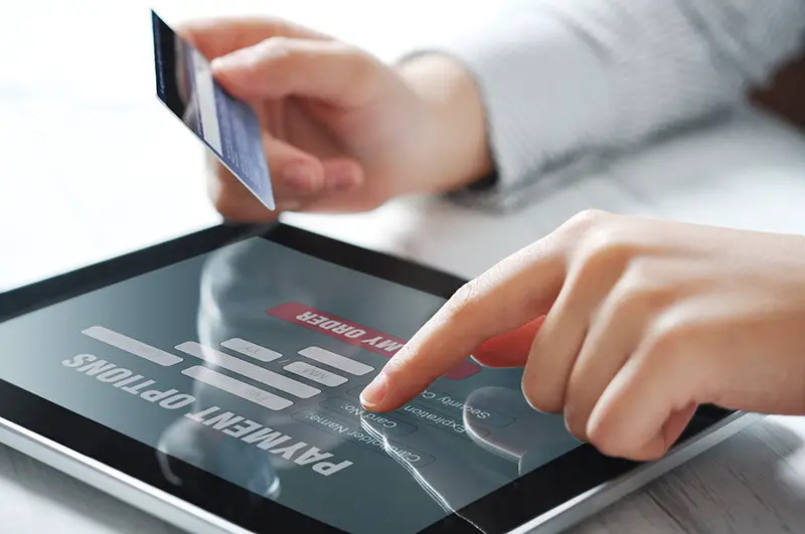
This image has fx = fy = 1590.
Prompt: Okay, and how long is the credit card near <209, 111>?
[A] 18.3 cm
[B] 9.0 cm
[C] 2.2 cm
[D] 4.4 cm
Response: B

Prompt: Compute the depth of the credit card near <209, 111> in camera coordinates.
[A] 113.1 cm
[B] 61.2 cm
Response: B

